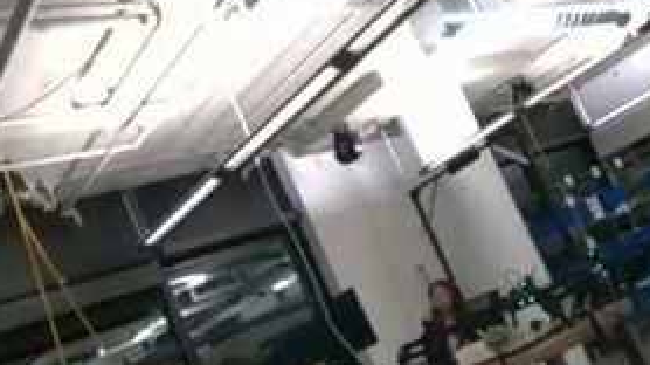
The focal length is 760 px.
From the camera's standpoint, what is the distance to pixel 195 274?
5398 millimetres

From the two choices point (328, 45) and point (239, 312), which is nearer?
point (328, 45)

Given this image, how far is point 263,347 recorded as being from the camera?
5344mm

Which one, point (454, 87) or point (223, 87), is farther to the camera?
point (454, 87)

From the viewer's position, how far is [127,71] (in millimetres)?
4296

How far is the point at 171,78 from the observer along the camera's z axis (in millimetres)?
4430

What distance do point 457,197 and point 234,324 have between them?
71.64 inches

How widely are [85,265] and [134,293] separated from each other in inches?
14.96

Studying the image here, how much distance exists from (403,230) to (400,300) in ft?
1.742

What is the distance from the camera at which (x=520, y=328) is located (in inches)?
146.10

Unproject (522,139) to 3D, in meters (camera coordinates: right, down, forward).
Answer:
(1.458, -0.309, 5.708)

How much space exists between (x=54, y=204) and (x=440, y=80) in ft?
9.424

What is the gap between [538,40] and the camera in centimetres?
567.1

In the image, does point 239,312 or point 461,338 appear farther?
point 239,312

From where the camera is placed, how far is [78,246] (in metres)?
5.206

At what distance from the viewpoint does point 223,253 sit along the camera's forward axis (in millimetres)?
5531

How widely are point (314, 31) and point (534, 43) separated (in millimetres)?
1957

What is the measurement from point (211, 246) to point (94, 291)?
886 millimetres

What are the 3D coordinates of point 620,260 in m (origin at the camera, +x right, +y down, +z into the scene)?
(2.138, 0.569, 5.478)

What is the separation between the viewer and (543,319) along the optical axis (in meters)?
3.773

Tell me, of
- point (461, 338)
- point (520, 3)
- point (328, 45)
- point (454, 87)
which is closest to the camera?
point (461, 338)

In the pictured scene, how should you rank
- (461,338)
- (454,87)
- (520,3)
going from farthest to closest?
(454,87) → (520,3) → (461,338)

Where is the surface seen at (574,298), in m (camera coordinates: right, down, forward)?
(1.247, 0.581, 3.779)
